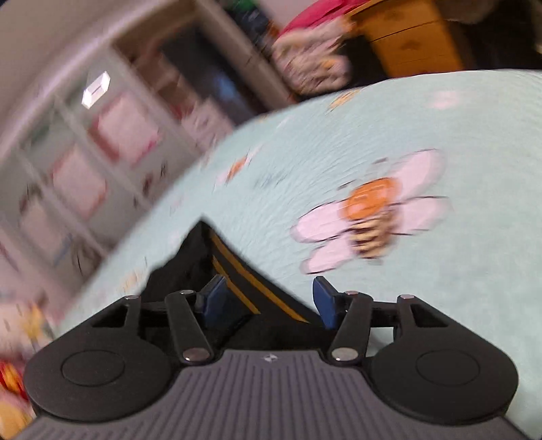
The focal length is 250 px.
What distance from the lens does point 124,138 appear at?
6.613ft

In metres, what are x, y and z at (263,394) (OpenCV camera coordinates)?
(-0.002, 0.041, 0.049)

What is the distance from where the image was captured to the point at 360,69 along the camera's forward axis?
3.468 feet

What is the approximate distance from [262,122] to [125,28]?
85.25 inches

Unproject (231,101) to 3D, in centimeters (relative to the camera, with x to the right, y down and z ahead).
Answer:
(-57.2, -163.0, 313.5)

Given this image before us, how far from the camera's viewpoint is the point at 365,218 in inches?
9.98

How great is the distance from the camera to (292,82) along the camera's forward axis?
1.476 metres

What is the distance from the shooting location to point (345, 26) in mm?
926

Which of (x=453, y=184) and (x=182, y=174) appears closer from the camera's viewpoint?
(x=453, y=184)

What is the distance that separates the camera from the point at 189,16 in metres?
2.241

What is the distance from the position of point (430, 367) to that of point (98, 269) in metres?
2.873

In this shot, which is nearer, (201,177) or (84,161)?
(201,177)

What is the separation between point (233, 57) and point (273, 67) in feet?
2.201

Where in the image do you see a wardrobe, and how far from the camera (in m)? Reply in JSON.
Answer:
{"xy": [85, 152], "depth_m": 1.877}

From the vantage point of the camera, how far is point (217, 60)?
289.6 centimetres

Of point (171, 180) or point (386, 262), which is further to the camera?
point (171, 180)

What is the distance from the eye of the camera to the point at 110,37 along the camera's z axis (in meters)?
1.610

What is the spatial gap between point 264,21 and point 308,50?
1395mm

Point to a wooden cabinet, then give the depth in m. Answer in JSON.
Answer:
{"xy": [413, 40], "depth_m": 0.790}
